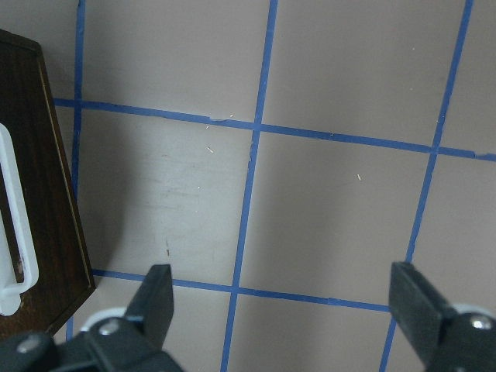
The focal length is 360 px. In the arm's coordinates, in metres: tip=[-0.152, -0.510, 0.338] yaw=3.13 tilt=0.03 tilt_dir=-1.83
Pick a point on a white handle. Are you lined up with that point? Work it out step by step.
White handle: at (11, 288)
Going straight down, the gripper lands at: (266, 170)
Gap right in the image ≈ -0.247 m
Gap up in the image ≈ -0.087 m
Image right, in the arm's axes = (cos(yaw), sin(yaw)) = (cos(3.13), sin(3.13)) = (-1.000, 0.012)
Image up, in the arm's axes = (-sin(yaw), cos(yaw)) = (-0.012, -1.000)
Move = gap right × image right + gap up × image up = -0.247 × (-1.000, 0.012) + (-0.087) × (-0.012, -1.000) = (0.248, 0.084) m
Goal = tip + move = (-0.152, -0.510) + (0.248, 0.084) = (0.096, -0.426) m
Distance to move = √(0.248² + 0.084²) = 0.262 m
Lined up (within 0.02 m)? 0.262 ≥ 0.02, so no
